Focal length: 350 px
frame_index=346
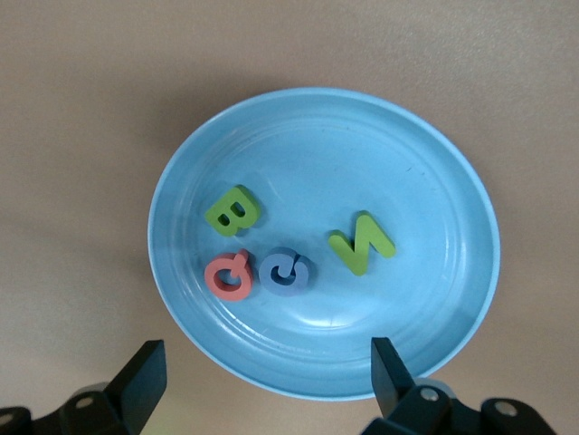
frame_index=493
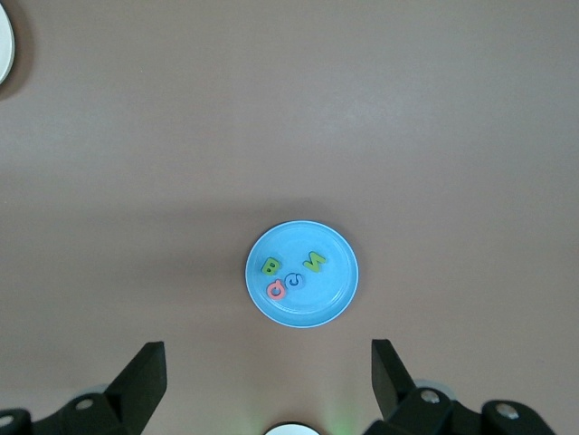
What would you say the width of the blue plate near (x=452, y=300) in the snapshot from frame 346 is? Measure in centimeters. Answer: 19.3
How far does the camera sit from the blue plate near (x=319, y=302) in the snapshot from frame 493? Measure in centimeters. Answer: 64.3
